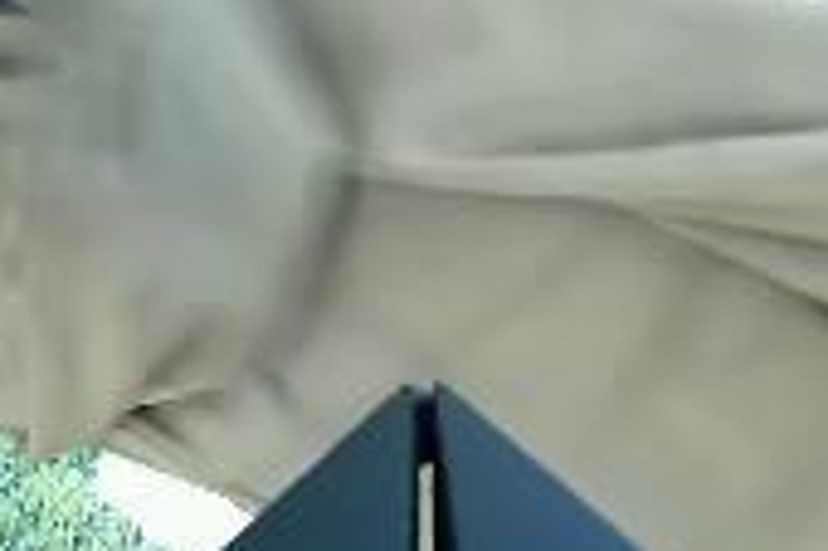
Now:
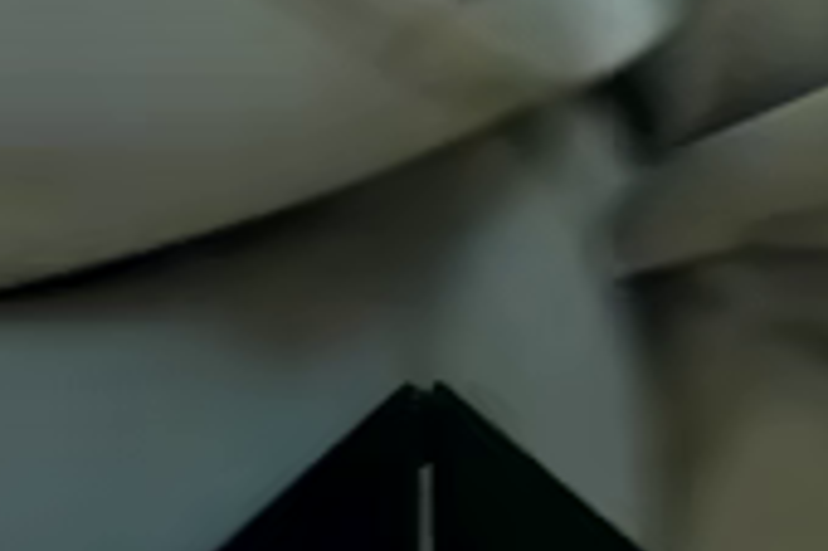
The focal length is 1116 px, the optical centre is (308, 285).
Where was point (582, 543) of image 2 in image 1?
on the gripper
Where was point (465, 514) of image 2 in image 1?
on the gripper
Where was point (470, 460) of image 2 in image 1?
on the gripper
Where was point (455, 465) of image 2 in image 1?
on the gripper
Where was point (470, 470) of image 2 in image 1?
on the gripper
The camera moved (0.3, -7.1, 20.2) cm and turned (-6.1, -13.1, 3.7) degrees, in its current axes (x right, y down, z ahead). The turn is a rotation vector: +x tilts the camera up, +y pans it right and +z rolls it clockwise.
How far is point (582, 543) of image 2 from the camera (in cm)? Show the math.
Same point in image 1: it moves with the camera, so can't triangulate
Depth by eye: about 11.5 cm
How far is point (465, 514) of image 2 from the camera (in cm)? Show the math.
Same point in image 1: it moves with the camera, so can't triangulate
Depth by eye: about 12.8 cm
